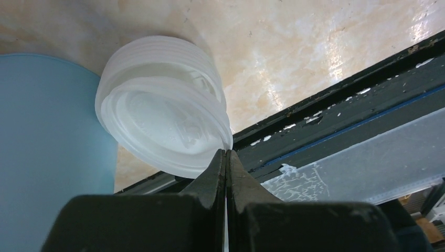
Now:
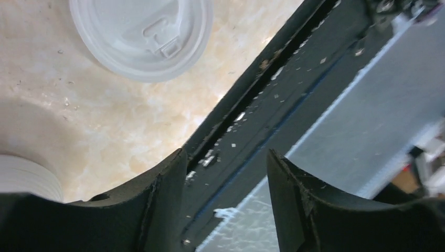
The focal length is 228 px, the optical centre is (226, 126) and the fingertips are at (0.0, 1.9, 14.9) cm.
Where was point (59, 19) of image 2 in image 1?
out of view
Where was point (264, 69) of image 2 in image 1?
[409, 53]
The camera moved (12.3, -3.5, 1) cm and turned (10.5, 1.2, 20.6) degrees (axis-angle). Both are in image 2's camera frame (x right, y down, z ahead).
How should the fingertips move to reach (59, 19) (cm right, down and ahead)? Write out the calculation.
Same point in image 1: out of view, so can't triangulate
Depth by eye ≈ 14.7 cm
Right of the camera ≈ -10.9 cm
Down from the camera ≈ -7.0 cm
From the fingertips = (right, down, depth) − fingertips = (-10.9, -7.0, 14.7) − (0.0, 1.9, 14.9) = (-10.9, -8.9, -0.2) cm
Is that point where the fingertips would close? no
